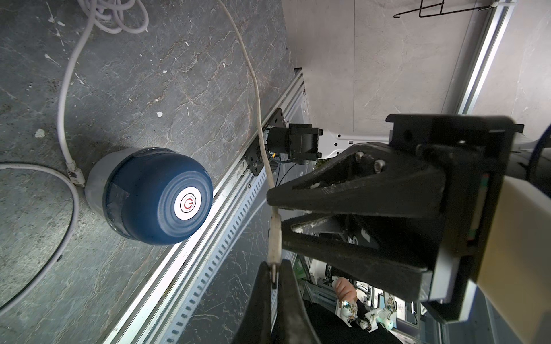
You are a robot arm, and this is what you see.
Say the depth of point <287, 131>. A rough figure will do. 46 cm
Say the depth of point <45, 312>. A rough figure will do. 19 cm
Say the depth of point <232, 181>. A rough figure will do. 41 cm
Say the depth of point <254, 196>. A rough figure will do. 49 cm
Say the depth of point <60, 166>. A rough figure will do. 19 cm
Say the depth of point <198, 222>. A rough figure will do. 19 cm
